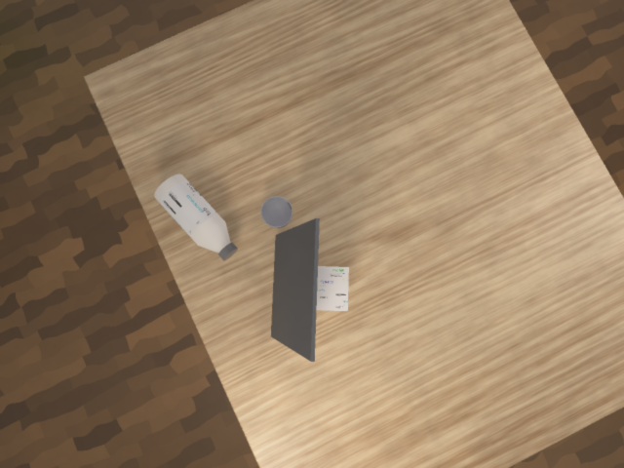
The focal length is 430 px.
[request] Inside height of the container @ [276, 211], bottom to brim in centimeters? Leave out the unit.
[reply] 2
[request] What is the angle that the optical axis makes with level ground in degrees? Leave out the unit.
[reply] 84
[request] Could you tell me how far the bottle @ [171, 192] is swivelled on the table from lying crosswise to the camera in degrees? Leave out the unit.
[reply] 47
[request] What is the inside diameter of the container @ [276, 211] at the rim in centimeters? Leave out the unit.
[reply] 5
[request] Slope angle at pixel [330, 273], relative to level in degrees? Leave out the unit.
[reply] 0
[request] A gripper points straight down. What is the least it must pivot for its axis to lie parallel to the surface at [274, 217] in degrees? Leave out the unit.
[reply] 90
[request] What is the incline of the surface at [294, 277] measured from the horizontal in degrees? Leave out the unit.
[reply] 72
